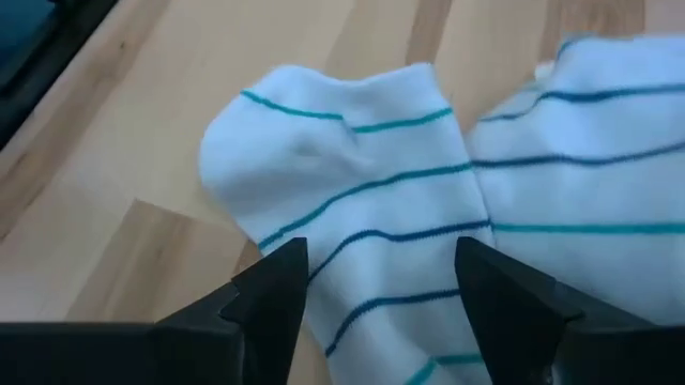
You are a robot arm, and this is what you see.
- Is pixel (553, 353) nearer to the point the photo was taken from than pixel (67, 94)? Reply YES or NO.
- YES
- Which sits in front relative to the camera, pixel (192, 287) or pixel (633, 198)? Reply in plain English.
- Checking pixel (192, 287) against pixel (633, 198), the one with less depth is pixel (633, 198).
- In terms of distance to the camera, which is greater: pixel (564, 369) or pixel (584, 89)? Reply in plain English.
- Comparing pixel (564, 369) with pixel (584, 89), the object at greater depth is pixel (584, 89).
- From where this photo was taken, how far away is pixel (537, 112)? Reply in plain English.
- In this image, the depth of pixel (537, 112) is roughly 0.101 m.
